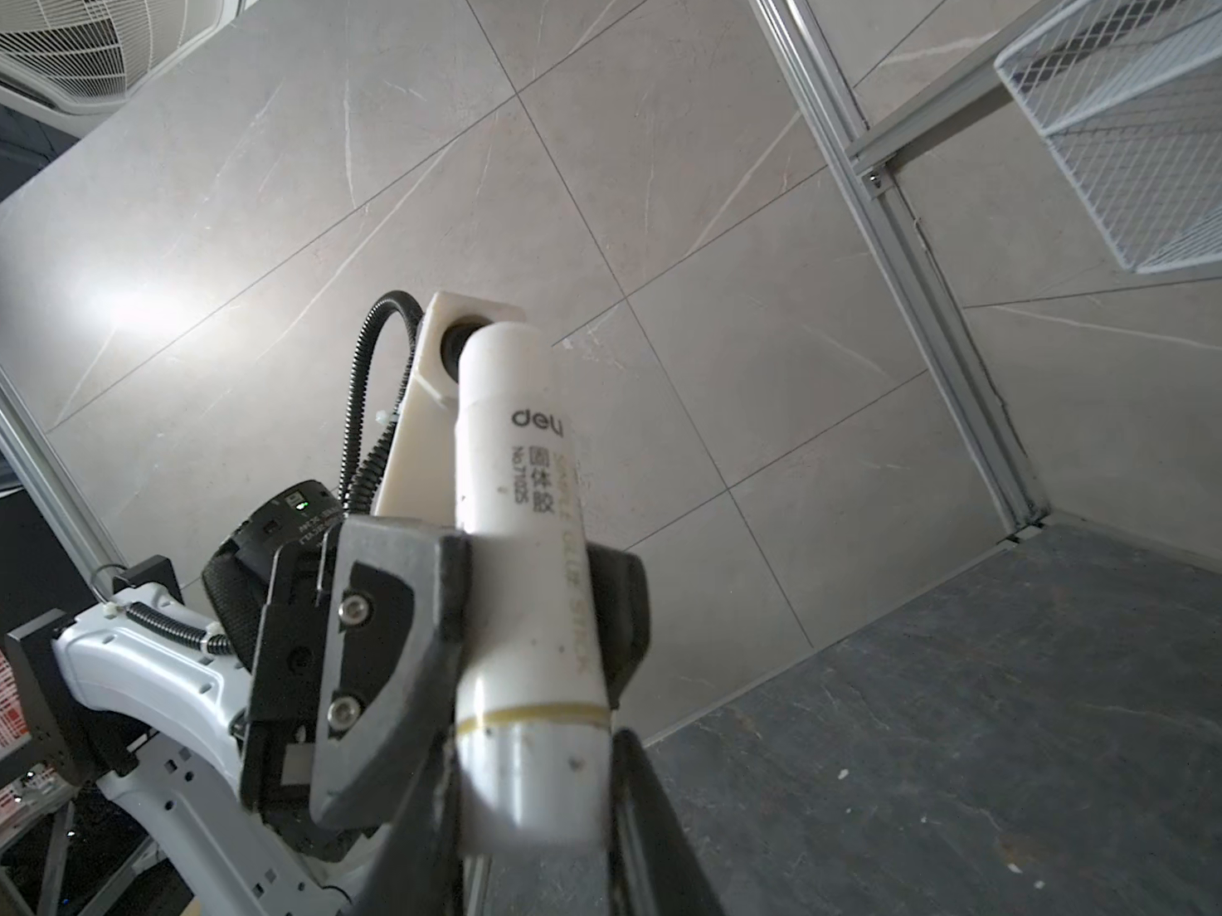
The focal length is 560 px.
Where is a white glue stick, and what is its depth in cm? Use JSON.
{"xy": [533, 695], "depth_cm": 8.1}
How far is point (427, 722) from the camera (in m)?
0.09
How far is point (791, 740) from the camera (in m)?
0.54
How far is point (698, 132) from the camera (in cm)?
65.2
